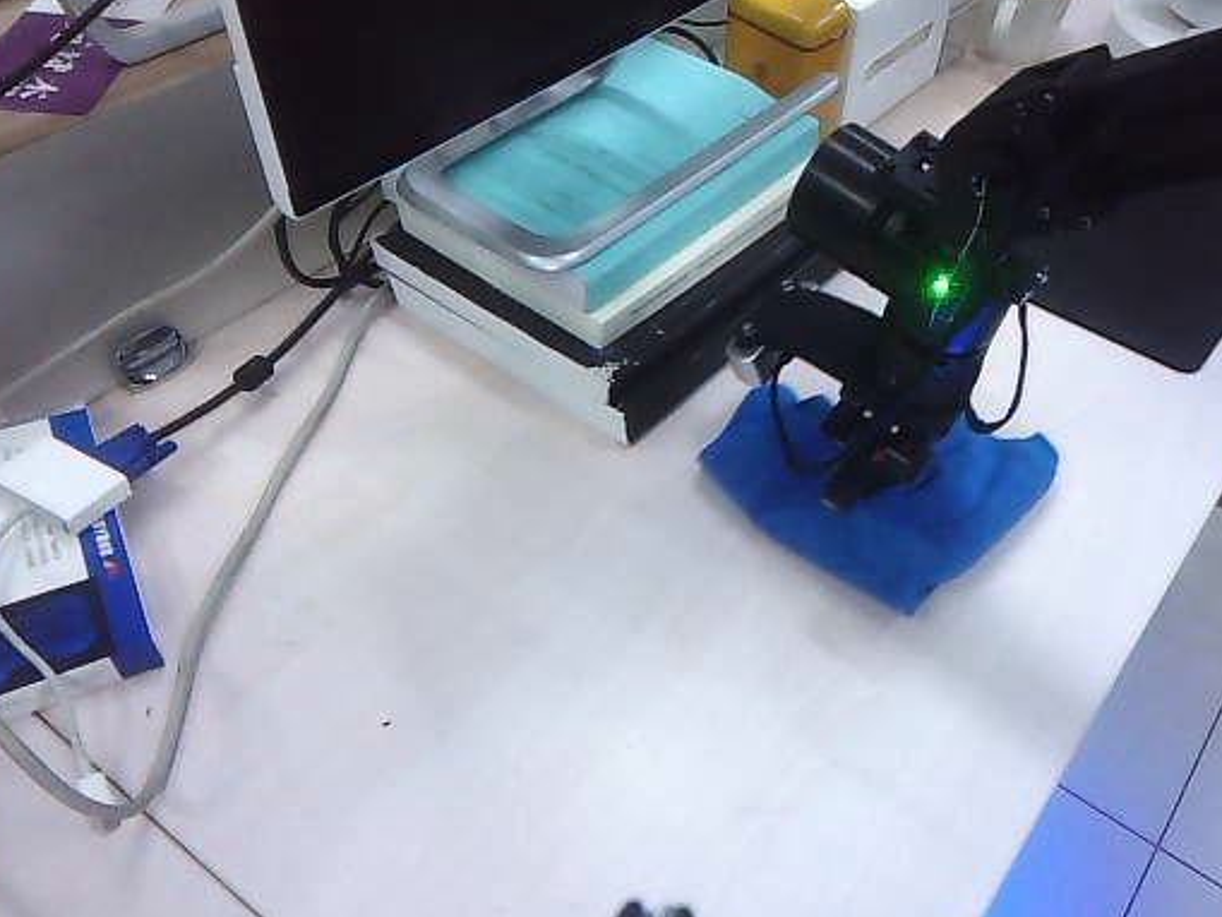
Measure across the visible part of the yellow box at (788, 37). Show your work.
Real span ≈ 9.6 cm
Opposite edges: (731, 9), (842, 65)
Span in pixels = √((842 − 731)² + (65 − 9)²) = 124 px
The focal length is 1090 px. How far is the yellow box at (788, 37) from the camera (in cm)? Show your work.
Depth = focal length × real span / span in pixels = 1090 × 9.6 / 124 = 84.4 cm
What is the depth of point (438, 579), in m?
0.613
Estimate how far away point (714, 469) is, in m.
0.672
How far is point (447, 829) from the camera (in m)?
0.518
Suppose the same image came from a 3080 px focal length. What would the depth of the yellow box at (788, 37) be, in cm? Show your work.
Depth = focal length × real span / span in pixels = 3080 × 9.6 / 124 = 238.5 cm
